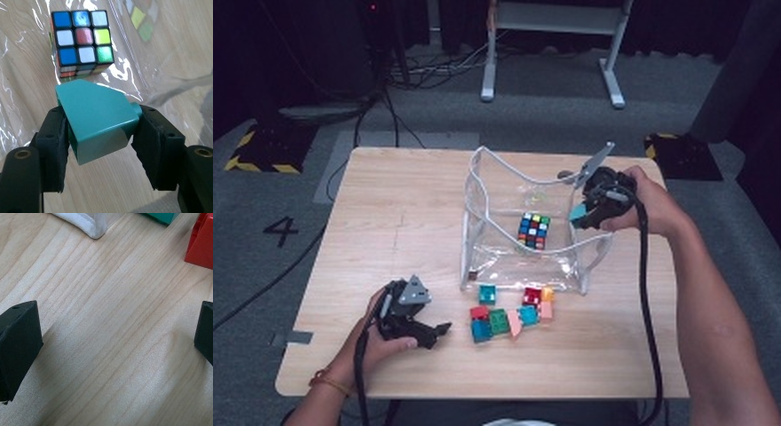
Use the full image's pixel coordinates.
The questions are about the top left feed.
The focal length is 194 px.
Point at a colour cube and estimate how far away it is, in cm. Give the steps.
Location: (83, 42)
Edges: (53, 45), (110, 38)
Span in the image = √((110 - 53)² + (45 - 38)²) = 57 px
Real span ≈ 5.7 cm
Distance = focal length × real span / span in the image = 194 × 5.7 / 57 = 19.4 cm
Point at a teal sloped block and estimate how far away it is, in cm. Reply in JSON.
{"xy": [98, 122], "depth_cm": 8.7}
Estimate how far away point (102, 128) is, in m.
0.085
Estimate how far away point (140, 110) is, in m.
0.092
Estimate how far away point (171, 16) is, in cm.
27.4
